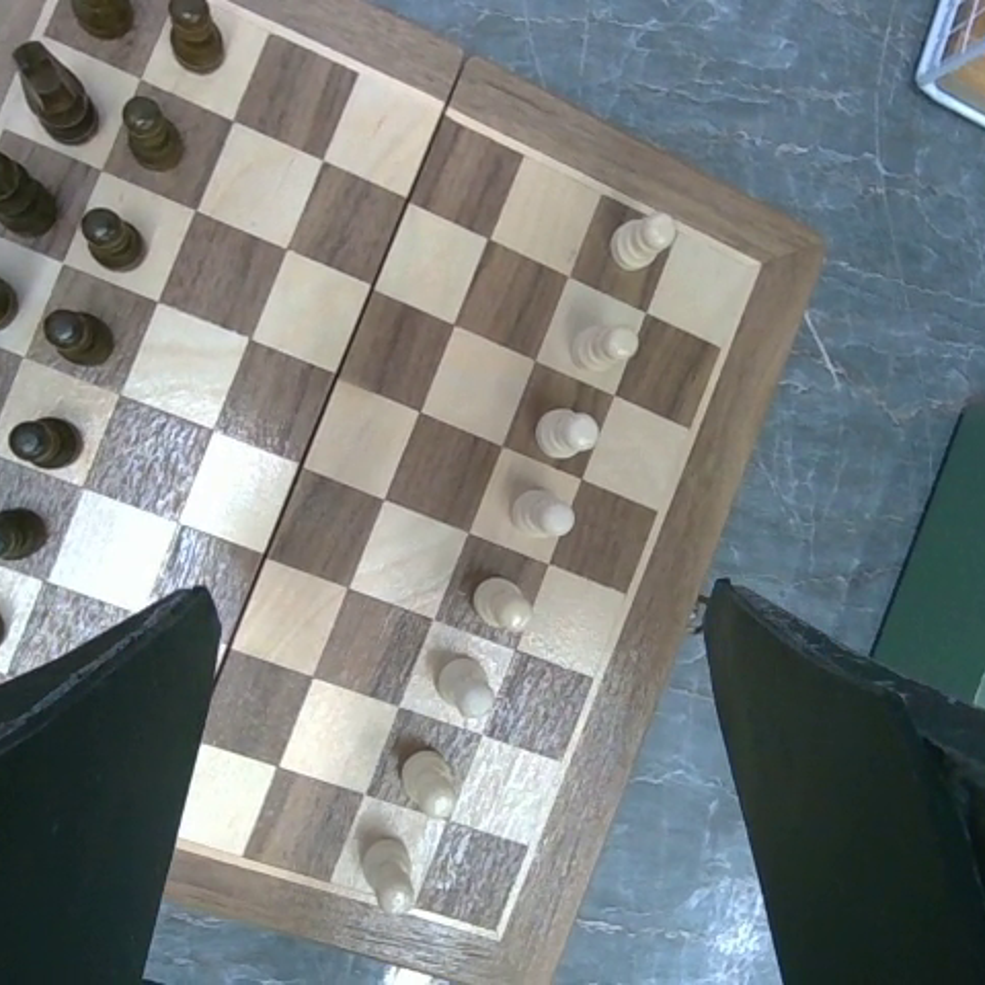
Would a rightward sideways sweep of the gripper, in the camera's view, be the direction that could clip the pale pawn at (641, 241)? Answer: yes
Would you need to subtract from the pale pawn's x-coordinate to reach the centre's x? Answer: yes
